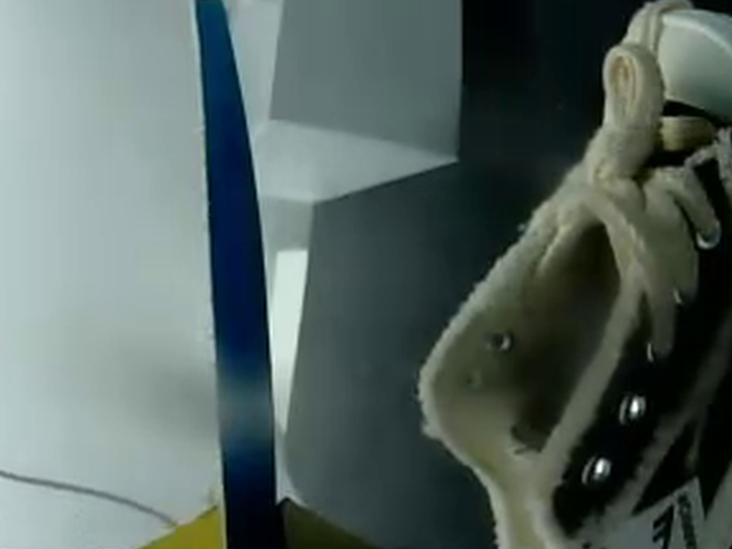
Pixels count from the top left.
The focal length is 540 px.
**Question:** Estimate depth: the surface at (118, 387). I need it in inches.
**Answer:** About 55.4 in.

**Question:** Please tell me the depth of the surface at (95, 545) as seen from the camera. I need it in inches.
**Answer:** About 54.5 in.

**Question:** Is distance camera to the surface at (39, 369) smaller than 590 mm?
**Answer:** No.

